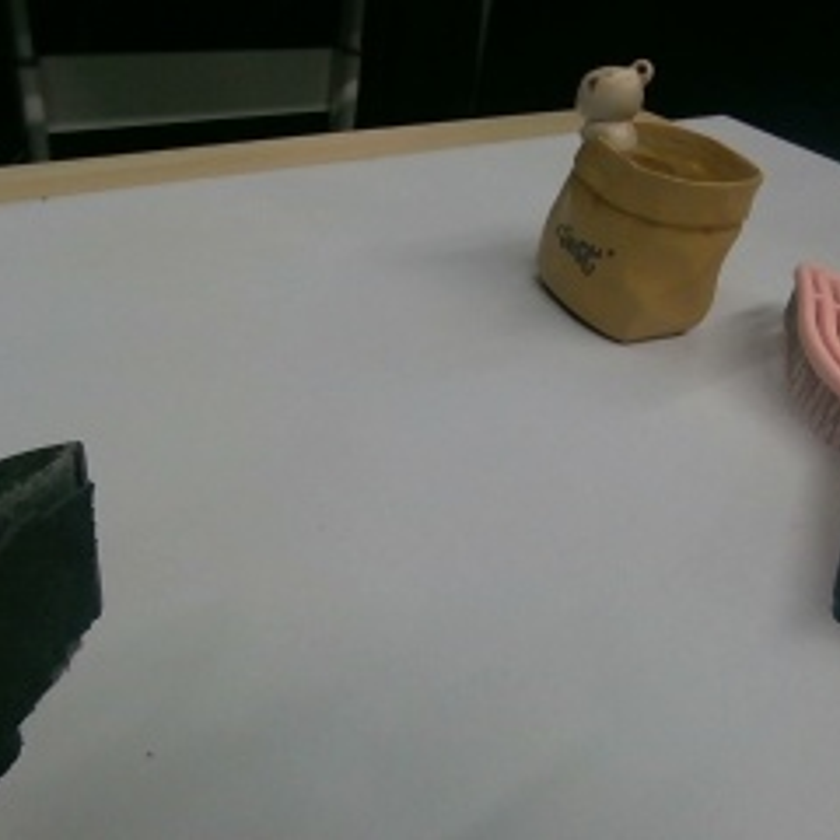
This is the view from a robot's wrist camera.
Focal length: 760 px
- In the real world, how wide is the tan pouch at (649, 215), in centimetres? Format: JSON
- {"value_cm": 7.4}
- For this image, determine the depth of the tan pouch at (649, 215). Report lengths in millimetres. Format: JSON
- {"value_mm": 305}
